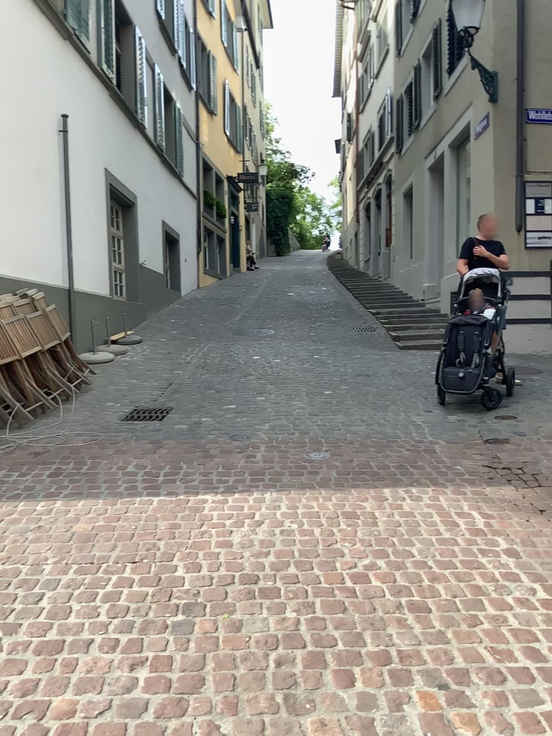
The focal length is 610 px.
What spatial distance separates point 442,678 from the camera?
2074mm

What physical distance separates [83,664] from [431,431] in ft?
11.1

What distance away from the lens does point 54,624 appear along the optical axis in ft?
7.77

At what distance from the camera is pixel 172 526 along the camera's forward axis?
320 cm

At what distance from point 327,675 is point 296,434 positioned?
2714 millimetres

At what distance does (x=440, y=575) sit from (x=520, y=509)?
0.96 meters

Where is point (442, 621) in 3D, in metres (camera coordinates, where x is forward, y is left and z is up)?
(2.40, -0.66, -1.02)

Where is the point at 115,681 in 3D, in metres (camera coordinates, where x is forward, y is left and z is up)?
(2.05, 0.54, -1.08)

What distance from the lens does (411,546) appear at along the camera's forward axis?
2996 millimetres

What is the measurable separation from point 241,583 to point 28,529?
124cm

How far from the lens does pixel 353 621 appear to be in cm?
240

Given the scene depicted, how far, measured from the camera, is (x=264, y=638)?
7.50ft

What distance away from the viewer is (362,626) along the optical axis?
2.36m

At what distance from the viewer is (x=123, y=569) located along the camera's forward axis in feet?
9.08

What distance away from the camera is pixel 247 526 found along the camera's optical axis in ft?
10.5

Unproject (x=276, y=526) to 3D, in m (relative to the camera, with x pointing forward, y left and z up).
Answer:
(3.21, -0.01, -0.87)
